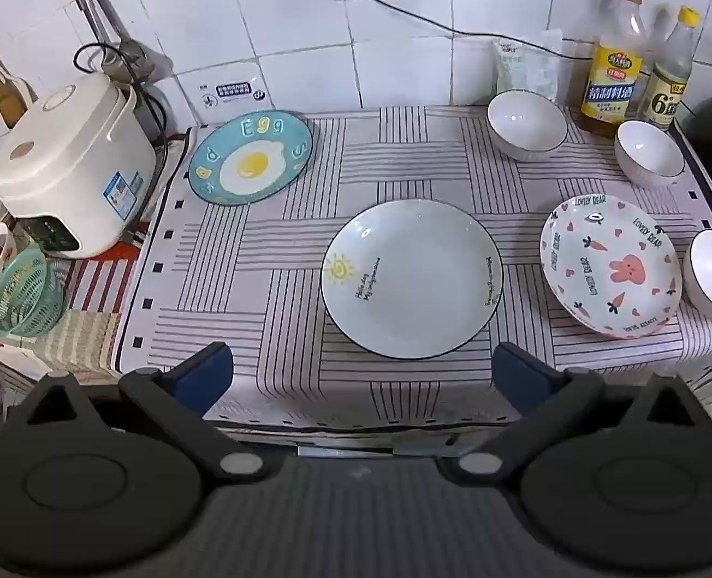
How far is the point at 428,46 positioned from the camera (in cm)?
53.0

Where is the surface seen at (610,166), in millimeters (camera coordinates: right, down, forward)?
(398, -181, 522)

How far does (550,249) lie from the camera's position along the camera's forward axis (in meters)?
0.452

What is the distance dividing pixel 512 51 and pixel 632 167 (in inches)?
9.64

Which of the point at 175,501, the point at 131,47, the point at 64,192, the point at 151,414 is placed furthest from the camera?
the point at 131,47

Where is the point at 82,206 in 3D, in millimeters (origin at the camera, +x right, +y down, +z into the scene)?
(-380, -106, 465)

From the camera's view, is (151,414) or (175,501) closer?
(175,501)

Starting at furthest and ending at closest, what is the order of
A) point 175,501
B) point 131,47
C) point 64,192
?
point 131,47 > point 64,192 > point 175,501

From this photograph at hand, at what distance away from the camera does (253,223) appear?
55.1 centimetres

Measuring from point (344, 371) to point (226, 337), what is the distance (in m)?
0.152

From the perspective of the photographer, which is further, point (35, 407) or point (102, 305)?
point (102, 305)

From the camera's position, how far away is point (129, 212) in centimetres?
55.3

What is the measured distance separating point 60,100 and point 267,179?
0.365 m

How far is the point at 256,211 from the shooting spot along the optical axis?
562 millimetres

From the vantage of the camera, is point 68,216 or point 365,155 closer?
point 68,216

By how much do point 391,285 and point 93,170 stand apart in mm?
433

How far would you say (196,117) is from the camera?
2.156ft

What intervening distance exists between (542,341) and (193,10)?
0.657 metres

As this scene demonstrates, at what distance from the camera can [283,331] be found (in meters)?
0.472

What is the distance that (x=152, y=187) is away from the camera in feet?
2.033

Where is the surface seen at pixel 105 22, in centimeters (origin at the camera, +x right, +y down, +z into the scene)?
(-40.1, -40.9, 44.6)

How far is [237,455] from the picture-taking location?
0.065 meters

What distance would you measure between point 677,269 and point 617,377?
0.160 meters
